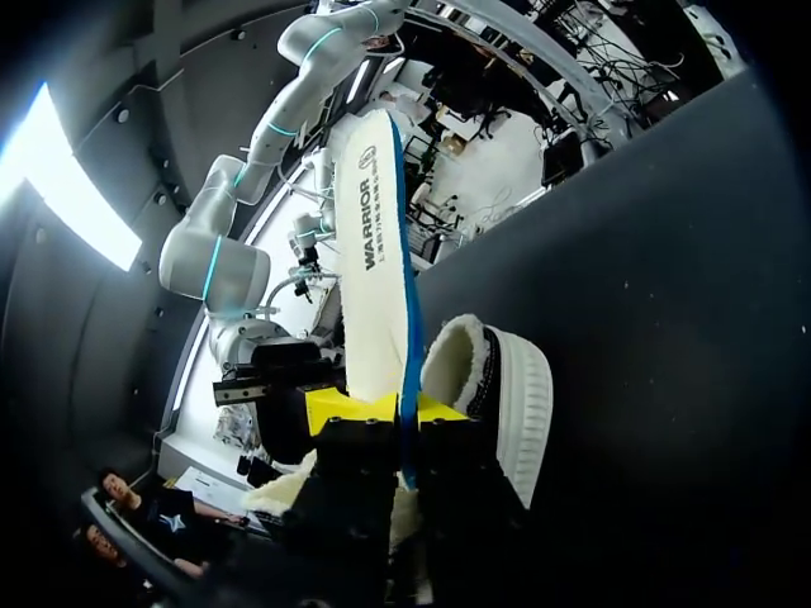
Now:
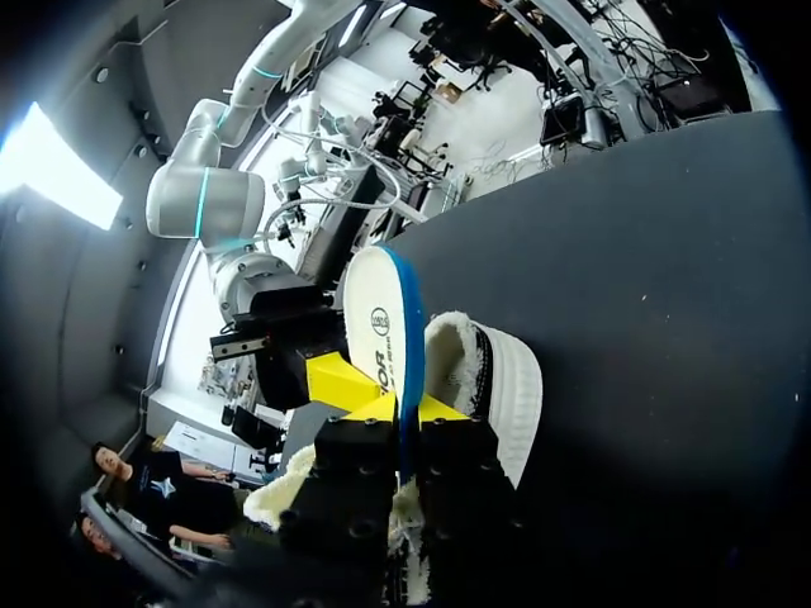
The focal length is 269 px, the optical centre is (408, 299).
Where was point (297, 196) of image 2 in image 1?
[313, 253]
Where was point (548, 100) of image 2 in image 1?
[545, 140]
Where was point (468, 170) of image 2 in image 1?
[478, 220]
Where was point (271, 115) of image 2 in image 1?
[286, 173]
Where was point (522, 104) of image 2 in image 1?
[523, 148]
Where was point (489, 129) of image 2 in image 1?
[495, 178]
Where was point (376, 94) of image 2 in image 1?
hidden
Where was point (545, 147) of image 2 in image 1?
[547, 188]
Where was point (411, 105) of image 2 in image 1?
[419, 159]
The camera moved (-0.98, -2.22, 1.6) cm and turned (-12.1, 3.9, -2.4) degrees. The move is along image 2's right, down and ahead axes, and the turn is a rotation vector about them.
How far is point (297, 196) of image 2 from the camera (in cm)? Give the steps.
Match in image 1: (313, 253)
Lens distortion: too large to triangulate
Estimated depth ≈ 124.7 cm
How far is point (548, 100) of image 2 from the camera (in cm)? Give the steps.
Match in image 1: (545, 140)
Lens distortion: too large to triangulate
Estimated depth ≈ 80.6 cm
